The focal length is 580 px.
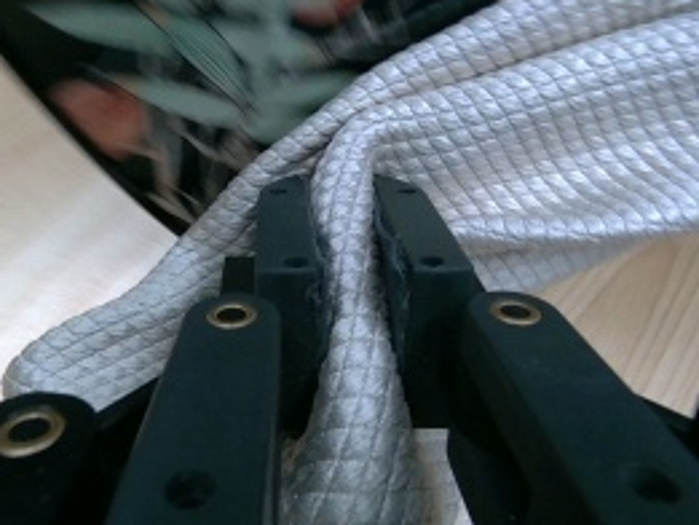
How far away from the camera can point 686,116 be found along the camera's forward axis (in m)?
0.113

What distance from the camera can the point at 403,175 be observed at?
0.114 m

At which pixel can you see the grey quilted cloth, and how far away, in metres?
(478,121), 0.109 metres

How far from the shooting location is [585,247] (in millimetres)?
122

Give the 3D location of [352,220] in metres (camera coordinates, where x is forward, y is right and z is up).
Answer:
(0.098, 0.000, 0.007)

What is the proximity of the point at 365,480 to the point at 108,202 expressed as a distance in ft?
0.320

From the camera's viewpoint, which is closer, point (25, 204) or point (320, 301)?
point (320, 301)

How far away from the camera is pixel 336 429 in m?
0.081

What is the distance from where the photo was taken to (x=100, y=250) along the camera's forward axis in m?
0.132

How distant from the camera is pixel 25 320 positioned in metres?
0.120

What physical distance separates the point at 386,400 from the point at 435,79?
61mm

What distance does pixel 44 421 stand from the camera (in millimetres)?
60

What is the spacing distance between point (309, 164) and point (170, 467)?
0.073 metres

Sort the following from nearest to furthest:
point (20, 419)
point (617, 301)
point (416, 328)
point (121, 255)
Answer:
point (20, 419), point (416, 328), point (121, 255), point (617, 301)

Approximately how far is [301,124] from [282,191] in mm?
18

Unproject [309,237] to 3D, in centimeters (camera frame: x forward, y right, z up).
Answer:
(8.8, -0.6, 0.4)

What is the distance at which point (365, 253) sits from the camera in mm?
96

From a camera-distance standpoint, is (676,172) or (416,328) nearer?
(416,328)
